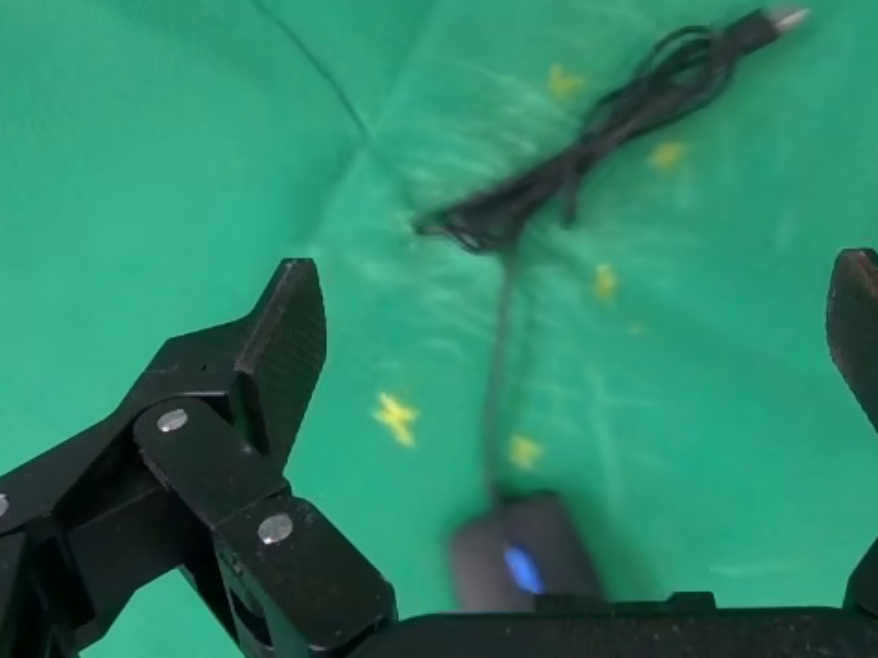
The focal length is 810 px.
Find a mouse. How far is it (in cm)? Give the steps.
Pixel: (521, 553)
Edge pixels: (452, 566), (582, 543)
Apparent size = √((582 − 452)² + (566 − 543)²) = 132 px
Physical size ≈ 5.7 cm
Depth = focal length × physical size ÷ apparent size = 810 × 5.7 ÷ 132 = 35.0 cm
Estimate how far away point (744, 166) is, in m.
0.348
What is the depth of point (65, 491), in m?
0.089
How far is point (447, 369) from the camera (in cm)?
31.7
